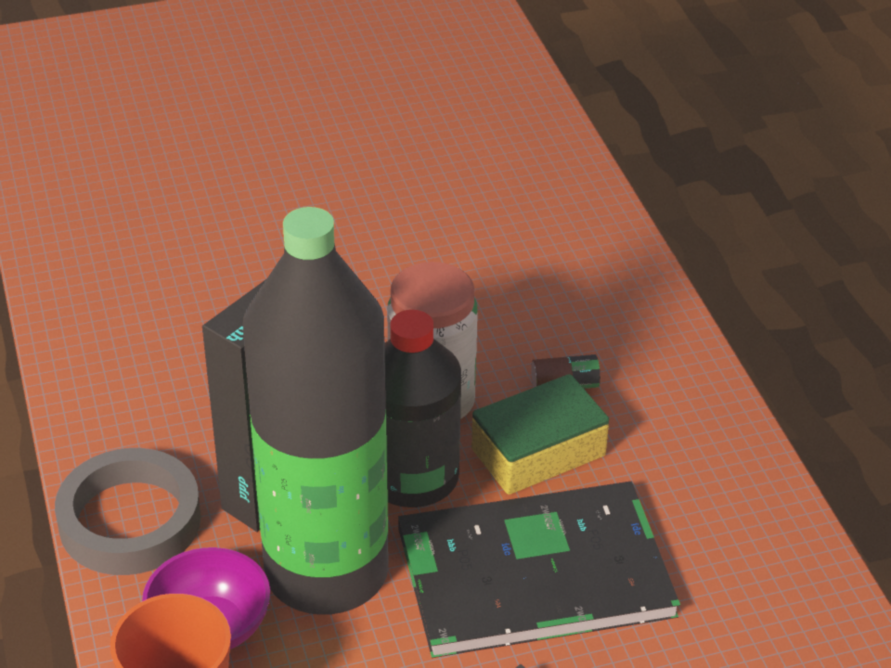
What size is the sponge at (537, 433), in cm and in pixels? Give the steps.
Physical size ≈ 9.7 cm
Opposite edges: (479, 457), (601, 408)
Size in pixels = sqrt((601 - 479)^2 + (457 - 408)^2) = 131 px
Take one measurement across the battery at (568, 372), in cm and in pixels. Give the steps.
Physical size ≈ 5.3 cm
Opposite edges: (531, 376), (599, 370)
Size in pixels = sqrt((599 - 531)^2 + (376 - 370)^2) = 68 px
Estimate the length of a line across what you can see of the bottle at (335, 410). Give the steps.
Physical size ≈ 8.6 cm
Opposite edges: (251, 412), (385, 409)
Size in pixels = sqrt((385 - 251)^2 + (412 - 409)^2) = 134 px
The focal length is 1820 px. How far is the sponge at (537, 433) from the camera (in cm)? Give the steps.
Distance from the camera = focal length * physical size / size in pixels = 1820 * 9.7 / 131 = 134.8 cm
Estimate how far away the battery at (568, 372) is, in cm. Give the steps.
Distance from the camera = focal length * physical size / size in pixels = 1820 * 5.3 / 68 = 141.9 cm
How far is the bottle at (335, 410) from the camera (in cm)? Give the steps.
Distance from the camera = focal length * physical size / size in pixels = 1820 * 8.6 / 134 = 116.8 cm
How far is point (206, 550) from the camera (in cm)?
125.6
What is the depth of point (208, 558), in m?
1.26
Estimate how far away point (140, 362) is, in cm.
144.1
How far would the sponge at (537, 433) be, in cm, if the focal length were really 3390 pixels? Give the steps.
Distance from the camera = focal length * physical size / size in pixels = 3390 * 9.7 / 131 = 251.0 cm
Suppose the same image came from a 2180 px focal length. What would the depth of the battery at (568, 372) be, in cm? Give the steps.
Distance from the camera = focal length * physical size / size in pixels = 2180 * 5.3 / 68 = 169.9 cm
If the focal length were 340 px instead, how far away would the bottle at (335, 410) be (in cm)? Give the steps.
Distance from the camera = focal length * physical size / size in pixels = 340 * 8.6 / 134 = 21.8 cm
